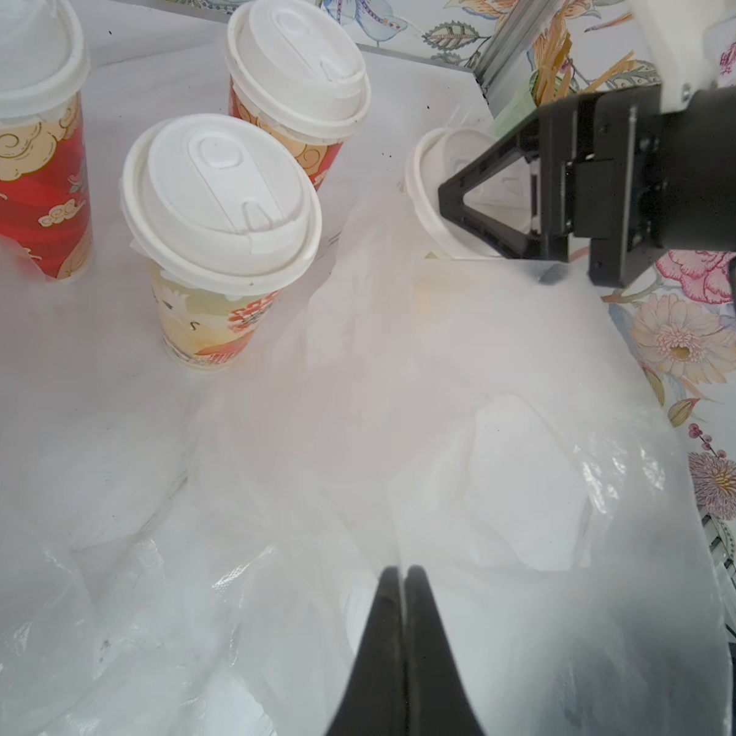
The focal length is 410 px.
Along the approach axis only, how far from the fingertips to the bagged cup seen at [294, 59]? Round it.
Approx. 9 in

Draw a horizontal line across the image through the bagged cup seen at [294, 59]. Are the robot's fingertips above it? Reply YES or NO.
NO

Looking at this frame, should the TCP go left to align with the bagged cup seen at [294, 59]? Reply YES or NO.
YES

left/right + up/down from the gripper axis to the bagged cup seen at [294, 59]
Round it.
Left 2 in; up 5 in

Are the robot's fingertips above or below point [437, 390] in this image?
Below

